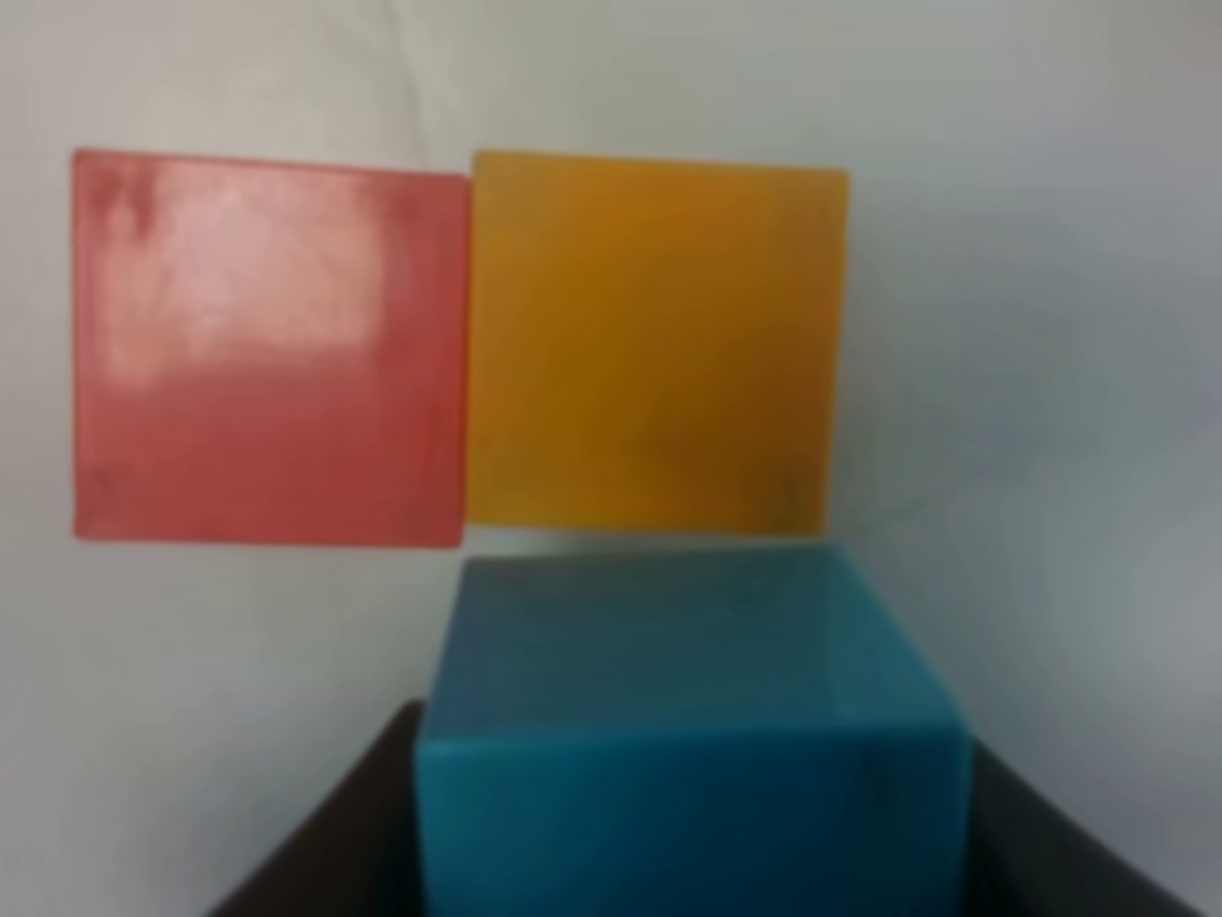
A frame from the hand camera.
[request] Determine whether the scattered orange block at x=653, y=342 is narrower than 0.9 inches. Reply YES or NO.
[reply] NO
[request] Need to know the nearer one: the scattered orange block at x=653, y=342 or the scattered blue block at x=688, y=734.
[reply] scattered blue block
